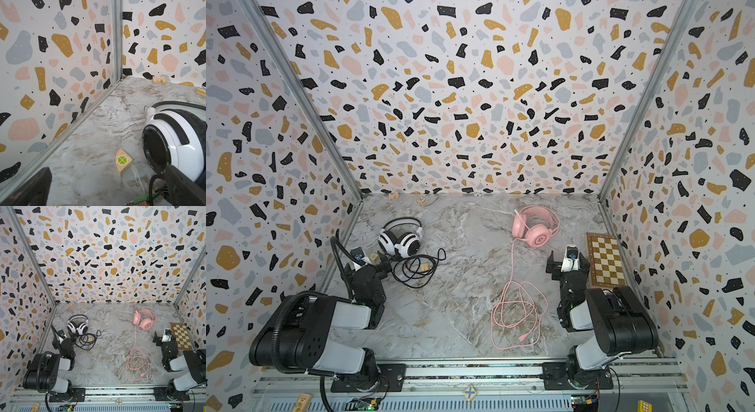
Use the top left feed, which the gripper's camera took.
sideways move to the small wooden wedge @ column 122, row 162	2.6 centimeters right
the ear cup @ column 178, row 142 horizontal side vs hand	Right
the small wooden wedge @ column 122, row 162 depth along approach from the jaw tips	7.7 centimeters
